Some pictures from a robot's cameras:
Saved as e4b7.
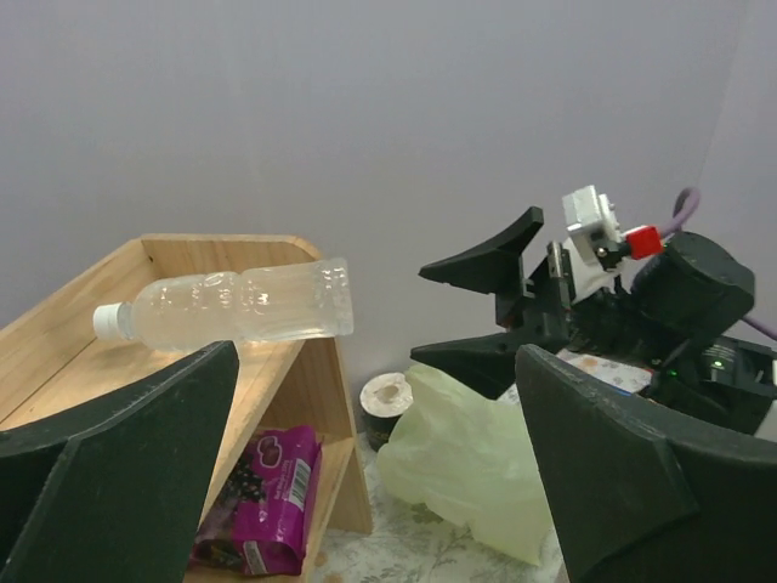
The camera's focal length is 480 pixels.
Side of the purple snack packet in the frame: left.
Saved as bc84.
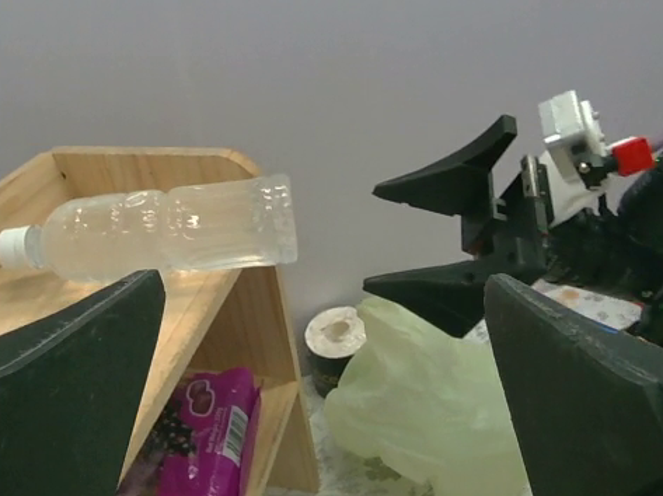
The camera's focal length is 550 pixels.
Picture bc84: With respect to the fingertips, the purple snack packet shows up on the left side of the frame.
